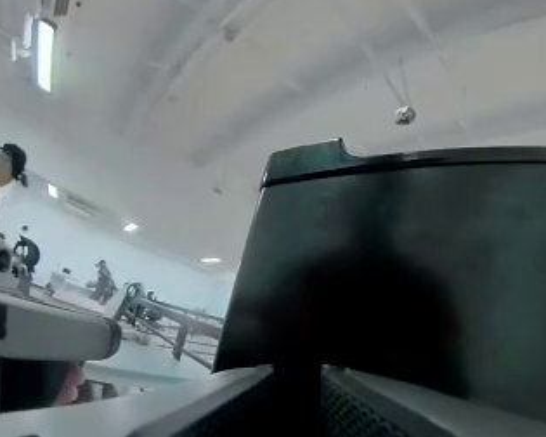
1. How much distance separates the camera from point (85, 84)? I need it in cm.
329 centimetres
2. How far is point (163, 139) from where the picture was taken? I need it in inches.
177 inches
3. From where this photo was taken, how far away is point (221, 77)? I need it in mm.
3063 millimetres
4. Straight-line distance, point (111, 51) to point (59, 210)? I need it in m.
4.89 metres
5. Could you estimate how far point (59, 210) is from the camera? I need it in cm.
579 centimetres
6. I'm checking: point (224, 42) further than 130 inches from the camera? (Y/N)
N
